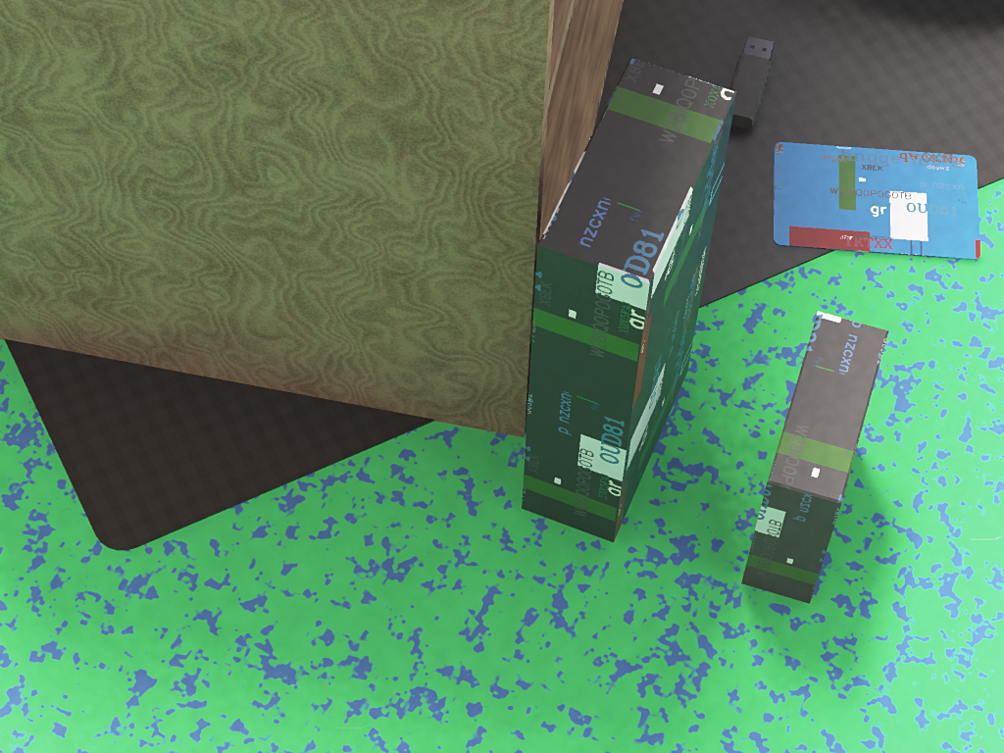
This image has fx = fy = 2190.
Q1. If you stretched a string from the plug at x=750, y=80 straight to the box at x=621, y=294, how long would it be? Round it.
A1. roughly 11 inches

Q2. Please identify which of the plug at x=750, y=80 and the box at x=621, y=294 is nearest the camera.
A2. the box

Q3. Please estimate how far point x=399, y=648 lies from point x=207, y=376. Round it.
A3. roughly 6 inches

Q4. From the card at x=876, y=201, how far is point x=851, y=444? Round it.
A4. roughly 7 inches

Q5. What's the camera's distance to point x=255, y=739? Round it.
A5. roughly 31 inches

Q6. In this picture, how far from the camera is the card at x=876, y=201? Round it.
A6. roughly 36 inches

